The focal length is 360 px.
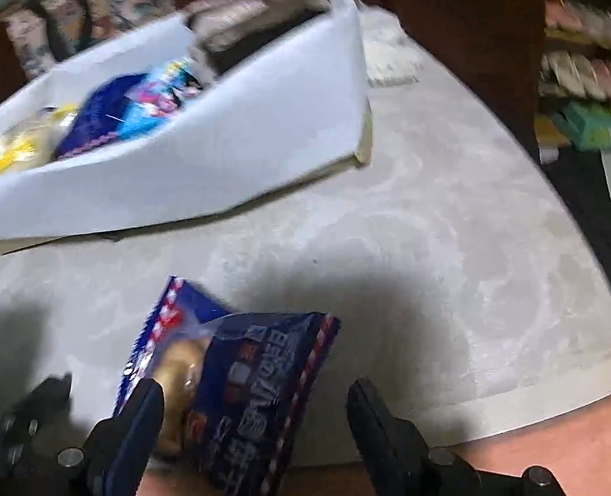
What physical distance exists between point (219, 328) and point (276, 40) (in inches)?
5.48

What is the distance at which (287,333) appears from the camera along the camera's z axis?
13.0 centimetres

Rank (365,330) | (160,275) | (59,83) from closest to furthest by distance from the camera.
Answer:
(365,330), (160,275), (59,83)

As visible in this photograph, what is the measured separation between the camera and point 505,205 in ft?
0.606

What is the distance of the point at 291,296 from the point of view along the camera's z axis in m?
0.172

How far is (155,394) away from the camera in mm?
94

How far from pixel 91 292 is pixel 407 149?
0.732 feet

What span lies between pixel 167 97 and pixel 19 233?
14.2 cm

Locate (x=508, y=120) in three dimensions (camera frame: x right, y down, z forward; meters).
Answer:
(0.508, -0.325, 0.756)

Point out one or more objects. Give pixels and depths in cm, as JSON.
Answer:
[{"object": "blue snack packet", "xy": [238, 390], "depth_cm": 12.0}]

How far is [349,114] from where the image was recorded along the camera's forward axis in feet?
0.593

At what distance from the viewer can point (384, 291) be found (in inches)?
6.51

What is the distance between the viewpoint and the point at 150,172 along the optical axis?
0.151 meters

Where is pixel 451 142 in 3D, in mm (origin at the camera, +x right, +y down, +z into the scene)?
(99, -72, 224)

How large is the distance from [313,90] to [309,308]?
0.102 meters

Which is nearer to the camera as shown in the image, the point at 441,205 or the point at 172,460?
the point at 172,460

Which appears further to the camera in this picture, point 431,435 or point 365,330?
point 365,330

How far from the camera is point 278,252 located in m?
0.190
